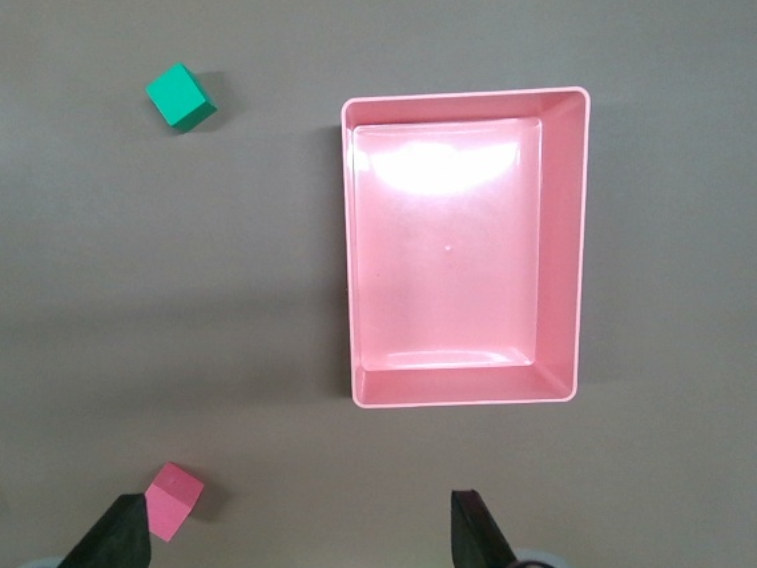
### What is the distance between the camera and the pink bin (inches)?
About 22.3 inches.

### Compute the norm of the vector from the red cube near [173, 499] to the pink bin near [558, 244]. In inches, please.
About 21.7 inches.

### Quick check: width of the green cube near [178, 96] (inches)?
About 2.1 inches.

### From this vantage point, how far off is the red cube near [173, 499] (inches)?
About 25.3 inches.

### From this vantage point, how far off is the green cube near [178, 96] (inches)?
About 21.7 inches.

